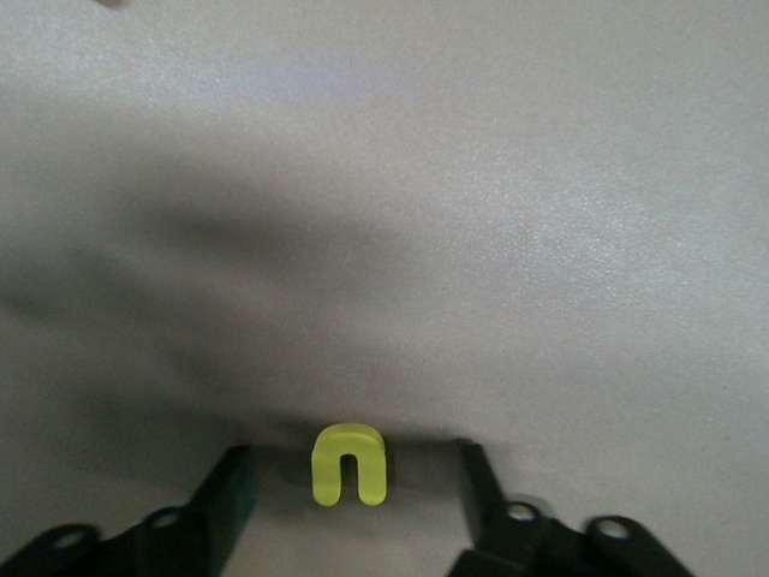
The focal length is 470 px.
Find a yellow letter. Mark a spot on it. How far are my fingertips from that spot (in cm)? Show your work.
Where the fingertips would meet: at (356, 459), depth ~ 16.4 cm
Yellow letter: at (362, 441), depth ~ 14.1 cm
Ahead = object depth - fingertip depth = 14.1 - 16.4 = -2.3 cm
Right of the fingertips ~ 0.3 cm
Down from the fingertips ~ -1.4 cm
Distance = sqrt(ahead**2 + right**2 + down**2) = sqrt((-2.3)**2 + 0.3**2 + (-1.4)**2) = 2.7 cm
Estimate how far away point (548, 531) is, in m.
0.11
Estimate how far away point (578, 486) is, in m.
0.15
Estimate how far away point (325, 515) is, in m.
0.15
